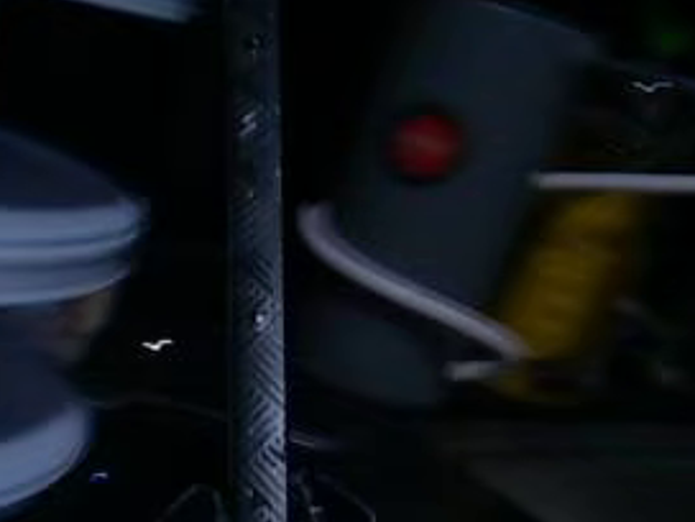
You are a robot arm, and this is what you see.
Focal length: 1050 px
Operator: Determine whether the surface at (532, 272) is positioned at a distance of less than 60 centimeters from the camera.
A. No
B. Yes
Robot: A.
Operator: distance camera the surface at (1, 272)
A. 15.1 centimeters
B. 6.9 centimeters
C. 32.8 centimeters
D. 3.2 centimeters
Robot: C.
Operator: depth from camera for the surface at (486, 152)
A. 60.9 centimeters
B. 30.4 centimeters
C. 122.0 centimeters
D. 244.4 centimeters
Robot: A.
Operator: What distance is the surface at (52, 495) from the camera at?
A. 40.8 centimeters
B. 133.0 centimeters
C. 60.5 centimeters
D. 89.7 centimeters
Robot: A.
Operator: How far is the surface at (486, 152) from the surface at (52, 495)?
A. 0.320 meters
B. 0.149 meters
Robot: A.
